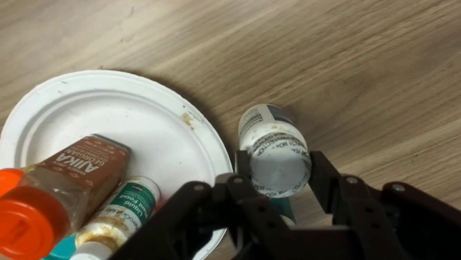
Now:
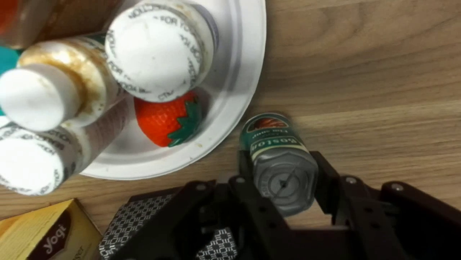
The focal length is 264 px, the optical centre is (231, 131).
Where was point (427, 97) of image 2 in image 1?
[375, 148]
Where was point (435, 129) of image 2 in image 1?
[397, 168]
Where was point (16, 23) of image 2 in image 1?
[70, 228]
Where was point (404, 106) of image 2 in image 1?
[361, 160]
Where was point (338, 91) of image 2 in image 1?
hidden
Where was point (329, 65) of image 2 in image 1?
hidden
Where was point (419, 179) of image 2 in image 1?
hidden
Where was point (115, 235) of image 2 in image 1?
out of view
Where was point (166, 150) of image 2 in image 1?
hidden
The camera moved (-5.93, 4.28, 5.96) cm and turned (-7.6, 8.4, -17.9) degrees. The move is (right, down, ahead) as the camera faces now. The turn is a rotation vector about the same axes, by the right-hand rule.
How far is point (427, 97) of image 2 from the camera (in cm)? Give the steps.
In image 1: (375, 148)
Lens distortion: small
With the camera's turn undone = (375, 148) rotated by (7.6, -8.4, 17.9) degrees = (322, 148)
Disparity in x = 322 - 427 = -105 px
Pixels from centre = 322 - 231 = 91 px
Depth = (focal length * move right - pixels from centre * move ahead) / disparity = (264 * (-5.93) - 91 * 5.96) / (-105) = (-1565.52 - 542.36) / (-105) = -2107.88 / (-105) = 20.1 cm
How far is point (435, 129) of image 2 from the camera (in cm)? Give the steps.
In image 1: (397, 168)
Lens distortion: small
With the camera's turn undone = (397, 168) rotated by (7.6, -8.4, 17.9) degrees = (333, 171)
Disparity in x = 333 - 435 = -102 px
Pixels from centre = 333 - 231 = 102 px
Depth = (focal length * move right - pixels from centre * move ahead) / disparity = (264 * (-5.93) - 102 * 5.96) / (-102) = (-1565.52 - 607.92) / (-102) = -2173.44 / (-102) = 21.3 cm
